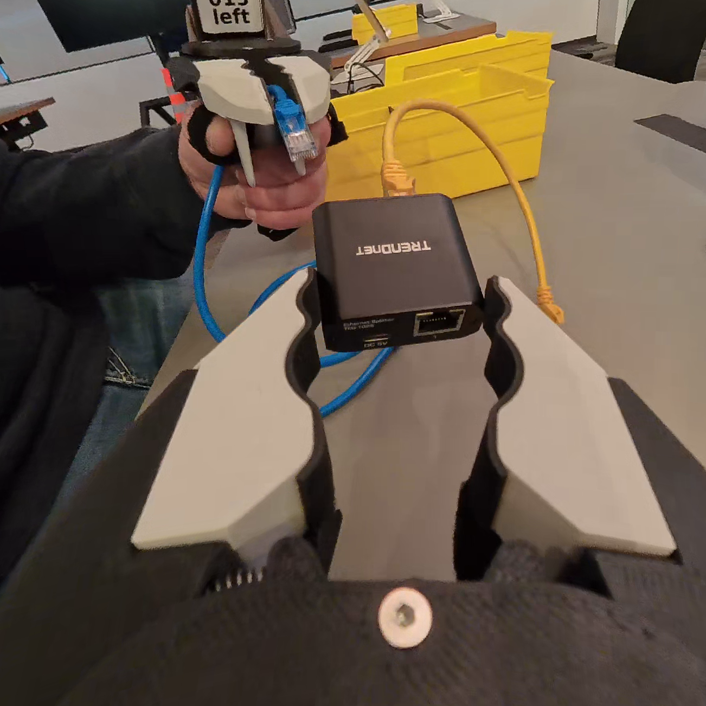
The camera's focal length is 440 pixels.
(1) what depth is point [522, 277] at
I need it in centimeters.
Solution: About 35.1cm.
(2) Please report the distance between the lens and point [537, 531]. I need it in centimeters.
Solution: About 6.6cm.
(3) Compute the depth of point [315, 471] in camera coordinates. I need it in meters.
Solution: About 0.075m.
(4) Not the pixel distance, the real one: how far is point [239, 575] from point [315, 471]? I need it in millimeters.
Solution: About 18mm.
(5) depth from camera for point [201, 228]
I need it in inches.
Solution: About 11.9in.
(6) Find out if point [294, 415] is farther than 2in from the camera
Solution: Yes.
